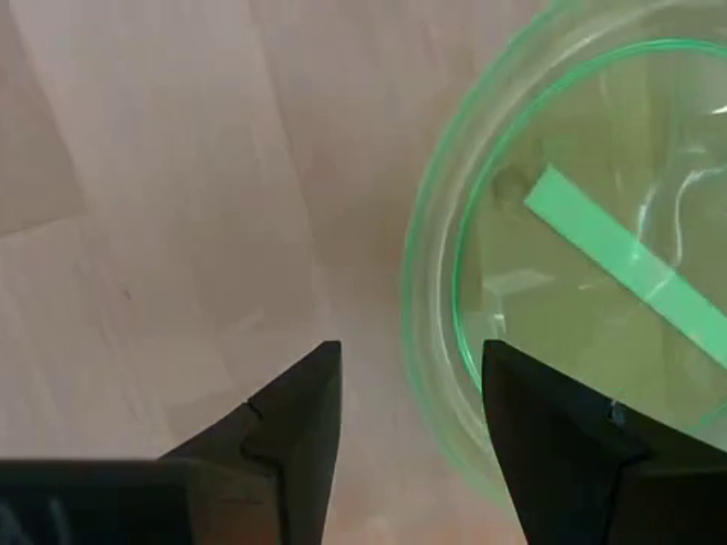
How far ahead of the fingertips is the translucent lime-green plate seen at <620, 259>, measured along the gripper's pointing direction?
roughly 3.7 centimeters

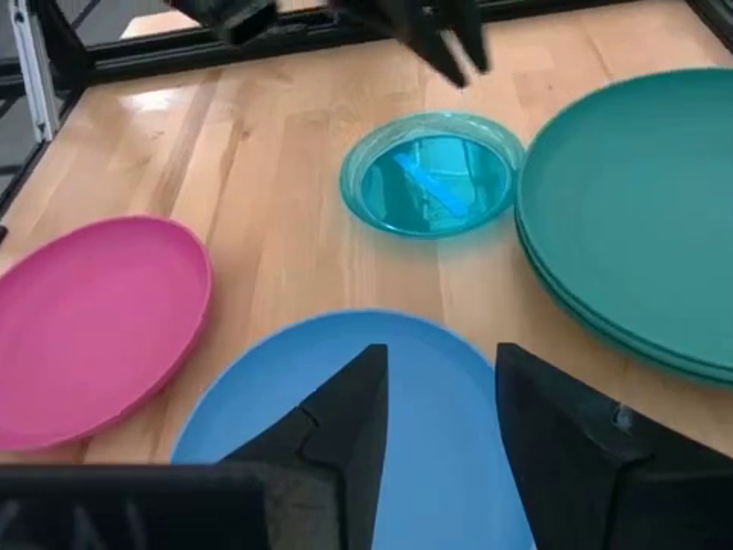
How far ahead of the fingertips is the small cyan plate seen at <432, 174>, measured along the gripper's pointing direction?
roughly 33.1 centimeters

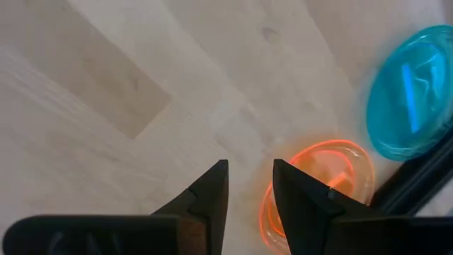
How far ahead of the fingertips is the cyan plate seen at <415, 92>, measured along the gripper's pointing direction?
roughly 17.6 centimeters

